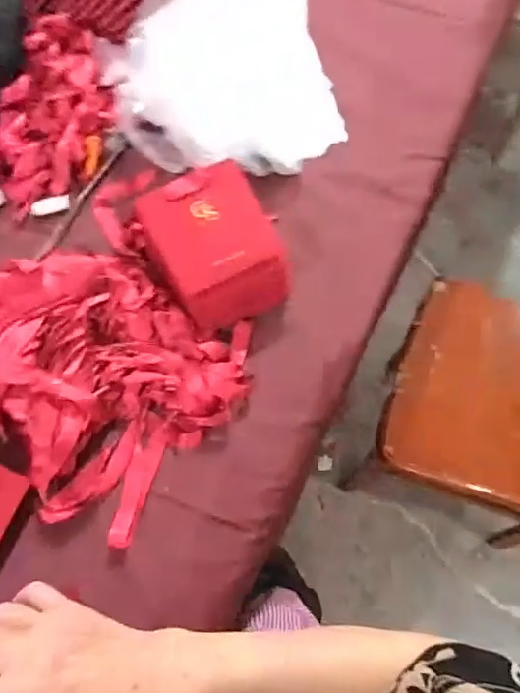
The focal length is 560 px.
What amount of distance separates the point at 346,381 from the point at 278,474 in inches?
6.13

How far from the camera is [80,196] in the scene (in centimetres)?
83.7

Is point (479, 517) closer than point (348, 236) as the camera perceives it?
No

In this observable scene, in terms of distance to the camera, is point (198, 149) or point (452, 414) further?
point (452, 414)

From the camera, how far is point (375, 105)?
941mm

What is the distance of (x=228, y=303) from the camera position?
721 mm

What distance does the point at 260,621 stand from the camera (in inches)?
26.48

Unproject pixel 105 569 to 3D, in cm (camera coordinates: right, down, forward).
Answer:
(-17.5, 25.3, 62.8)

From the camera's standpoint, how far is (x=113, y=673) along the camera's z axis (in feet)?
1.067

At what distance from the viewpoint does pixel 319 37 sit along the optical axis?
3.477 ft

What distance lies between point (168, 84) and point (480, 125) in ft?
6.002

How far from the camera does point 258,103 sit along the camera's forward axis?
0.887 meters

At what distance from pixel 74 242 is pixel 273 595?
580mm

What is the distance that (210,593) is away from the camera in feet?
2.195

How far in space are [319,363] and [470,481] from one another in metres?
0.490

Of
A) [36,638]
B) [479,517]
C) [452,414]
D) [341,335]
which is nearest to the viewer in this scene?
[36,638]

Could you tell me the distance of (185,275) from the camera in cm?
69.2

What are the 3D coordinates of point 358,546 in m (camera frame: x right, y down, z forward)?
(0.248, 0.505, 1.396)

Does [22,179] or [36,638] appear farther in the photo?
[22,179]

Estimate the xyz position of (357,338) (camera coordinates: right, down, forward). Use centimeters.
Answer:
(13.1, -1.0, 75.8)

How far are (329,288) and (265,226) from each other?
0.383 feet

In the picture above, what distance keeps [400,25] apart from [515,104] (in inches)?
49.25

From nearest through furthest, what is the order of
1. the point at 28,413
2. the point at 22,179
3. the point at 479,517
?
the point at 28,413 → the point at 22,179 → the point at 479,517
